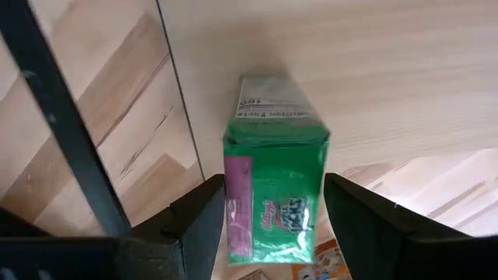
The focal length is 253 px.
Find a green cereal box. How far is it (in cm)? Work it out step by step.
Pixel: (274, 193)
Opposite edges: (224, 170), (323, 170)
Span in pixels = 323 - 224 = 99 px
True span ≈ 3.9 cm
Distance from the camera = focal length * true span / span in pixels = 253 * 3.9 / 99 = 10.0 cm
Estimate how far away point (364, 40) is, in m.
0.199
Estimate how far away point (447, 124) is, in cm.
23.0
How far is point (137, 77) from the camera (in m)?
0.249
